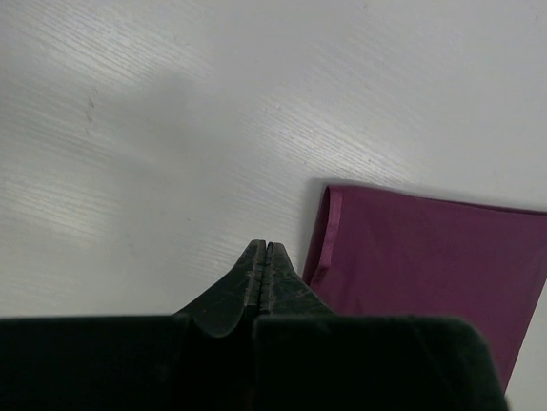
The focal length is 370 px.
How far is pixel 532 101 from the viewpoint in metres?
0.29

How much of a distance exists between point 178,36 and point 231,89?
0.04 metres

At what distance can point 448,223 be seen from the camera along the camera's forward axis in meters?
0.30

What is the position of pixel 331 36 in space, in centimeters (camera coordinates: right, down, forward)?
(3.7, -10.7, 23.5)

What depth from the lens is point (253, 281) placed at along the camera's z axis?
0.10 m

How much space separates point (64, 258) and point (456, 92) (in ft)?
0.95

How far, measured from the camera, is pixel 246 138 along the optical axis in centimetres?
23.8

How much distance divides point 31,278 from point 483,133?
333 mm

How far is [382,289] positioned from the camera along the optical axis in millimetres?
298

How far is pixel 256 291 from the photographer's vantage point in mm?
93

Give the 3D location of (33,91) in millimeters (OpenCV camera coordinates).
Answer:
(-128, -61, 200)

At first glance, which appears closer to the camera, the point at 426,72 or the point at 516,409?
the point at 426,72

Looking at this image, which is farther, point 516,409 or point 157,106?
point 516,409

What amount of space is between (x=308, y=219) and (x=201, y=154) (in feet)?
0.29

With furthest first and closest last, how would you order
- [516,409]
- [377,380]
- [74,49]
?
[516,409] → [74,49] → [377,380]

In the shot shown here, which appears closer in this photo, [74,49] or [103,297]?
[74,49]

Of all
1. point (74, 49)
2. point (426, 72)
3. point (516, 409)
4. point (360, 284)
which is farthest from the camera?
point (516, 409)

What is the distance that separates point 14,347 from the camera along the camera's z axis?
0.03 m

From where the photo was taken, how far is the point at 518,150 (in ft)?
0.99

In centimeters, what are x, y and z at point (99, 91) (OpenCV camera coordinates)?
(-9.7, -6.3, 20.8)

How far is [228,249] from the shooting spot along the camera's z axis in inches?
10.03

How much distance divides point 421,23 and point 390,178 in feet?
0.35

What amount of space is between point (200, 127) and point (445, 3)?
0.19 meters
